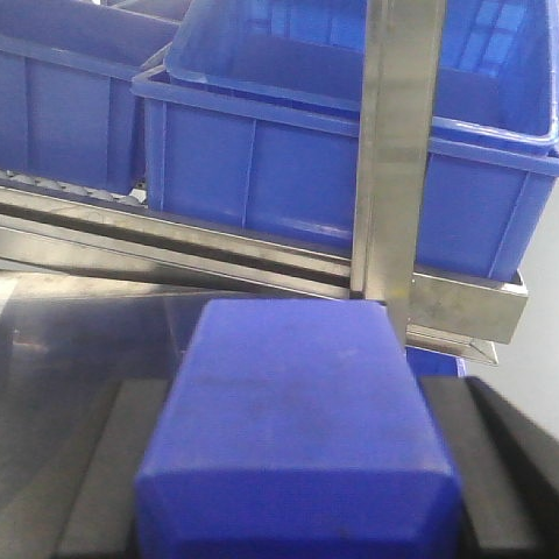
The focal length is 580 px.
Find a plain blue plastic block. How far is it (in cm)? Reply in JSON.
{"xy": [297, 445], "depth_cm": 7.8}
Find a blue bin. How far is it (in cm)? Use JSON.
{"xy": [26, 84], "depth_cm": 69.0}
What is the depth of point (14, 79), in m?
0.689
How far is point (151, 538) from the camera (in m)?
0.075
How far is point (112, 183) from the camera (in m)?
0.748
